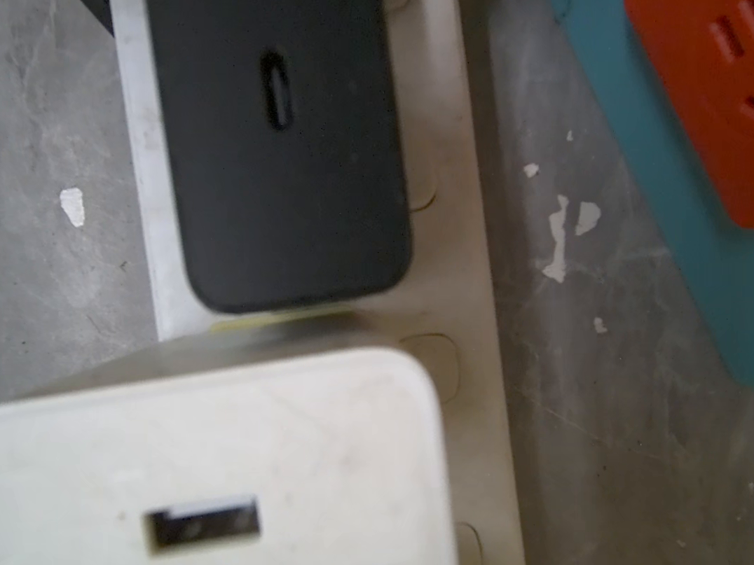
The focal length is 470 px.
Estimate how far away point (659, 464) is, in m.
0.143
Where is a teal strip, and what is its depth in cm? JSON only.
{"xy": [710, 253], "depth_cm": 12.5}
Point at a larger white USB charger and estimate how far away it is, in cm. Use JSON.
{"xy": [192, 522], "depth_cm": 5.2}
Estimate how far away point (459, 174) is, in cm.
10.8
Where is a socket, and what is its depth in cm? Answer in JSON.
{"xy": [493, 354], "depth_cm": 10.9}
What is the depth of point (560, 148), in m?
0.139
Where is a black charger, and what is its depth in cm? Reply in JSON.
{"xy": [272, 109], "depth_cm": 5.8}
